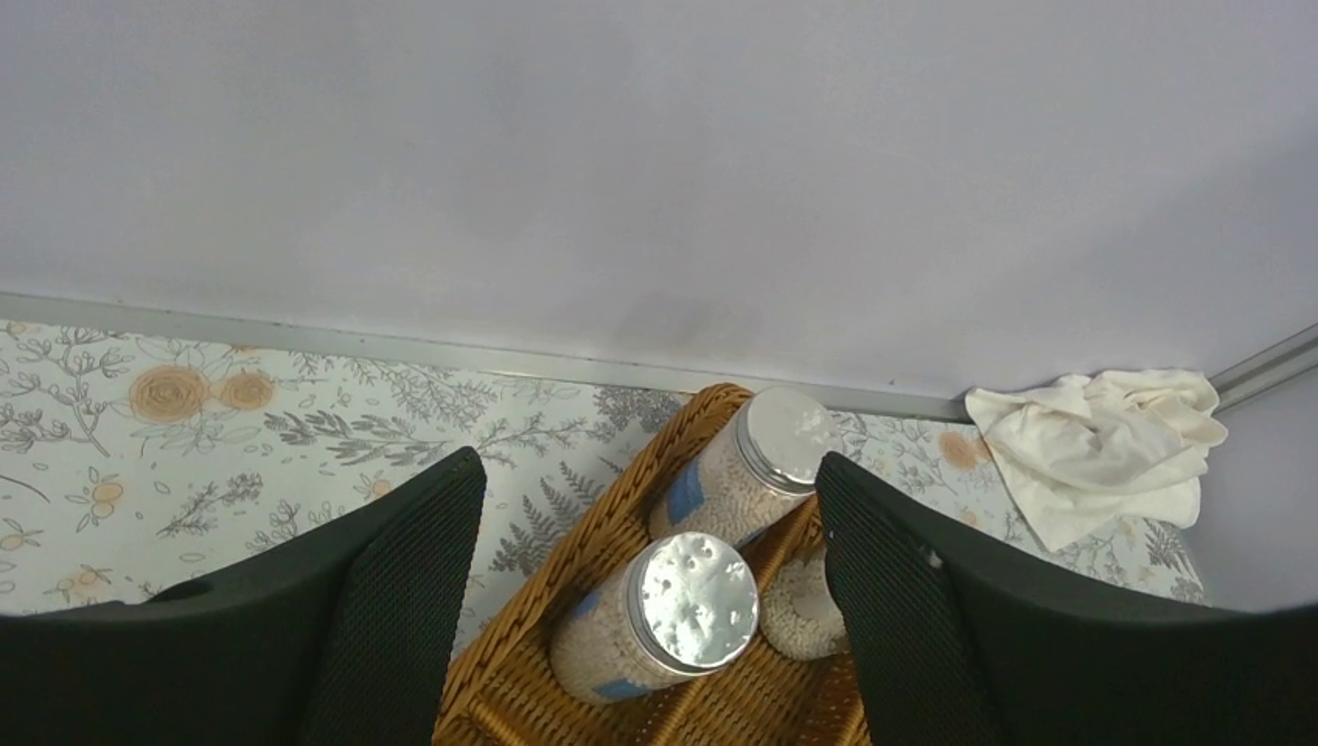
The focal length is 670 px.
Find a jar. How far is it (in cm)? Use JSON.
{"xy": [656, 630], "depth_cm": 26.7}
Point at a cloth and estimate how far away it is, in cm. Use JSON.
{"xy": [1101, 442], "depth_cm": 61.3}
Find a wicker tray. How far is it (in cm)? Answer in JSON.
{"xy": [776, 700], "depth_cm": 42.6}
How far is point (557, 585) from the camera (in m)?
0.361
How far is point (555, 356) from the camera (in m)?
0.519
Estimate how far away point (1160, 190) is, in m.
0.438
